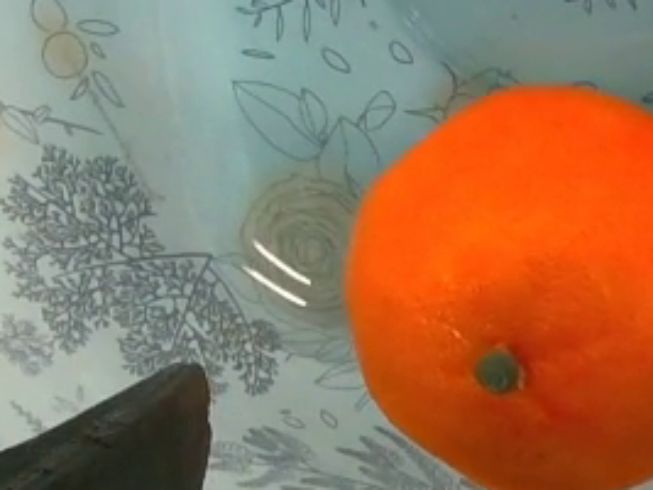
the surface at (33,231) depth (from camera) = 26.9 cm.
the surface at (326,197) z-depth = 23.1 cm.
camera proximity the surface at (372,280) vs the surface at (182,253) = The surface at (372,280).
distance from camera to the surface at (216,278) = 25.1 cm.
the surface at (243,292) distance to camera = 25.0 cm.
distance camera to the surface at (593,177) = 14.6 cm.
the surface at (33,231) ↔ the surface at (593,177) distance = 17.1 cm.
